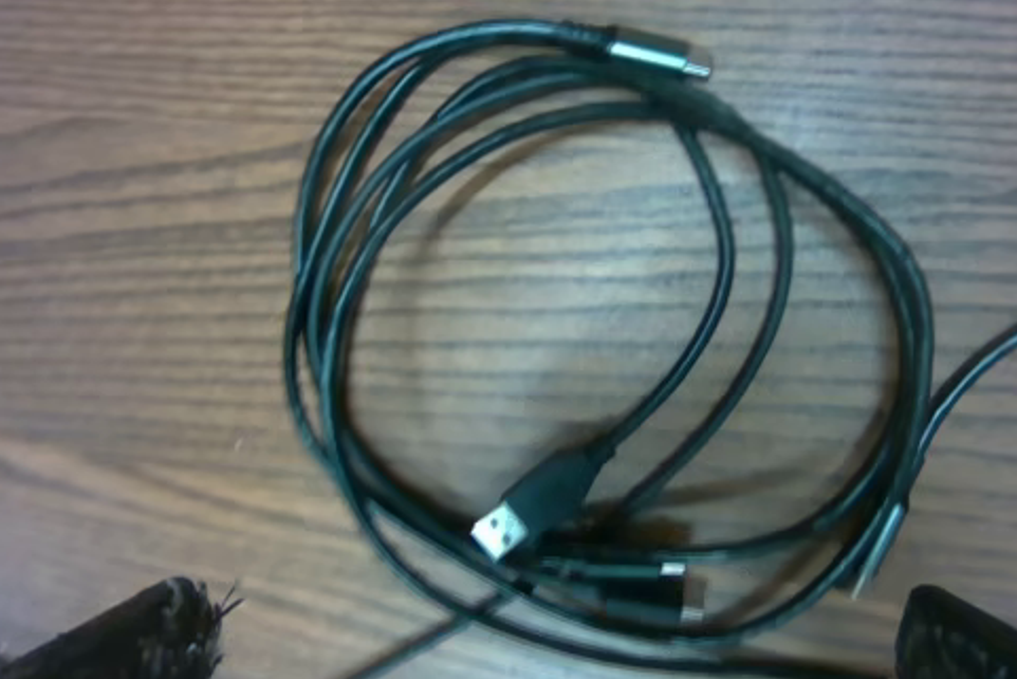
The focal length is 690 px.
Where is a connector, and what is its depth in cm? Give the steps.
Position in the image: (637, 45)
Edge pixels: (611, 40), (712, 64)
Apparent size = √((712 − 611)² + (64 − 40)²) = 104 px
Physical size ≈ 2.9 cm
Distance from the camera = focal length × physical size ÷ apparent size = 690 × 2.9 ÷ 104 = 19.2 cm
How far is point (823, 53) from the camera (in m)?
0.187
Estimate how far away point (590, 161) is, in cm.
20.3
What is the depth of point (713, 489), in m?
0.204
